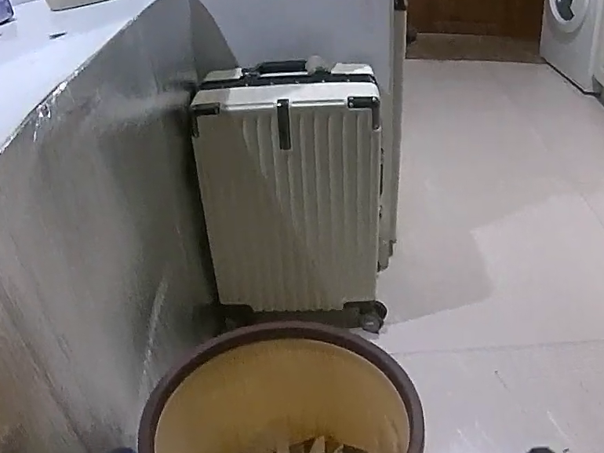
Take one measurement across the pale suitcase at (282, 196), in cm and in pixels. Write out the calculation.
Physical size ≈ 33.3 cm
Edges: (203, 199), (380, 194)
Size in the image = √((380 - 203)² + (199 - 194)²) = 177 px
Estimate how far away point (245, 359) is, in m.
0.58
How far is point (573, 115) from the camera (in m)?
2.20
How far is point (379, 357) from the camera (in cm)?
54.1
